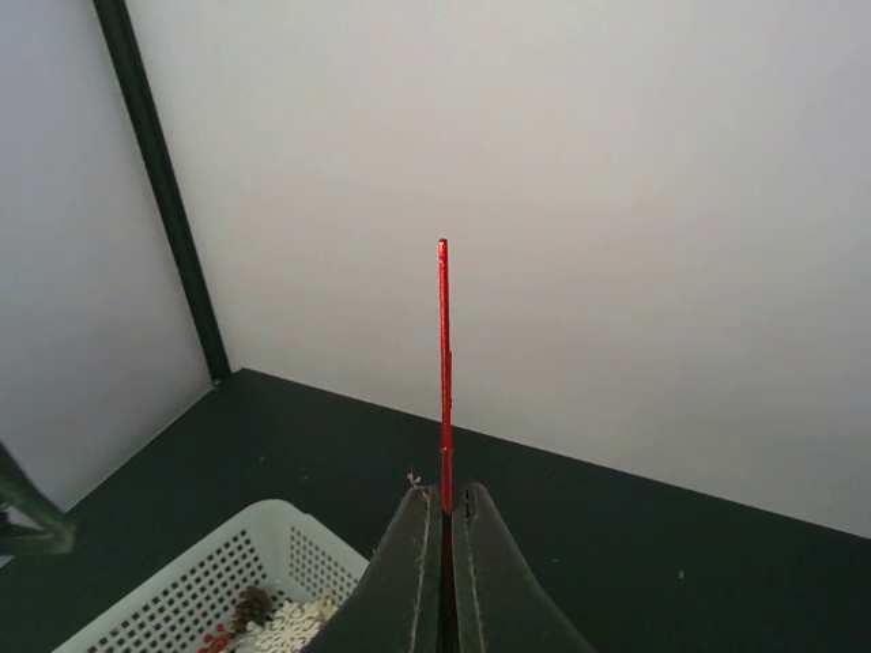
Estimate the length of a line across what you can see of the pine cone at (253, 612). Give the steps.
Physical span ≈ 3.7 cm
Endpoints: (237, 605), (267, 619)
Apparent span = √((267 − 237)² + (619 − 605)²) = 33 px
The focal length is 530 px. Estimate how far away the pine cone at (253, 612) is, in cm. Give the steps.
Distance from the camera = focal length × physical span ÷ apparent span = 530 × 3.7 ÷ 33 = 59.4 cm
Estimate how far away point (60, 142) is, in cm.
69.9
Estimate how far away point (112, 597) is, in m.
0.640
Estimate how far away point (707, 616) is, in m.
0.598
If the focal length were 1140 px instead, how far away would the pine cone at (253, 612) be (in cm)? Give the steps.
Distance from the camera = focal length × physical span ÷ apparent span = 1140 × 3.7 ÷ 33 = 127.8 cm
